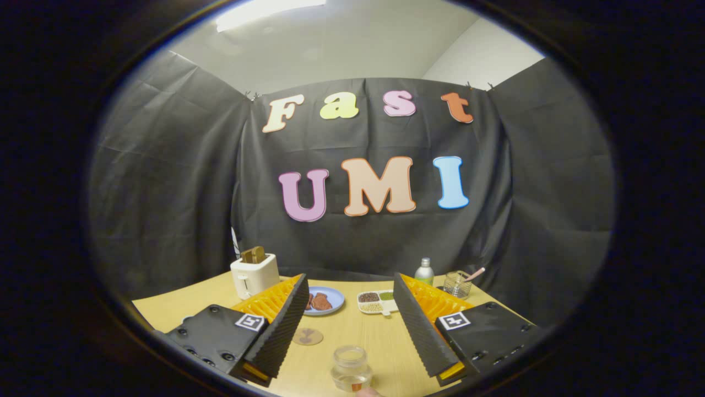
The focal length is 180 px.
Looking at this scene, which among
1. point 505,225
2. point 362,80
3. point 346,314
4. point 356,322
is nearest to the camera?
point 356,322

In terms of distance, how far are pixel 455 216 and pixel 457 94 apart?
893 mm

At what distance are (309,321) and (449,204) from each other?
810 millimetres

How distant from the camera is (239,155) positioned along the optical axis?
3.313 feet

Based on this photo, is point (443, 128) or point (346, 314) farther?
point (443, 128)

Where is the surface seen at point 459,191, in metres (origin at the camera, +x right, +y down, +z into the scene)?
(0.510, -0.079, 0.785)

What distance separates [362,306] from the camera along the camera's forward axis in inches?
19.61

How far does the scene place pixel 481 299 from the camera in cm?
42.3

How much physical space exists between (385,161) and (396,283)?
800 mm

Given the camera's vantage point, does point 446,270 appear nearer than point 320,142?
Yes

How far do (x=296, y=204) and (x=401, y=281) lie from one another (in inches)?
35.13

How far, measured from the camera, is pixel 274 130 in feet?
3.214

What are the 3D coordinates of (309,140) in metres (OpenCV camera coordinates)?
(-0.261, -0.421, 0.932)

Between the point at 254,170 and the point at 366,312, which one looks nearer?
the point at 366,312

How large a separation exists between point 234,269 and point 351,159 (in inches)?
30.16

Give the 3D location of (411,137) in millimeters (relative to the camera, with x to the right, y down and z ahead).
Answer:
(284, -403, 841)

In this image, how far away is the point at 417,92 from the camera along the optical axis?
0.839 meters

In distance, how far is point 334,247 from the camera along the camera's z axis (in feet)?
2.960

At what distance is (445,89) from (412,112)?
0.376 metres

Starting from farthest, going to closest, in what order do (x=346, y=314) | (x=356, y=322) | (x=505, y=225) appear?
1. (x=505, y=225)
2. (x=346, y=314)
3. (x=356, y=322)

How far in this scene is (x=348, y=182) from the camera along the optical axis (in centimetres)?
88.5

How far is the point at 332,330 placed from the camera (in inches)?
14.74

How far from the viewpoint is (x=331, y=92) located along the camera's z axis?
3.047 ft
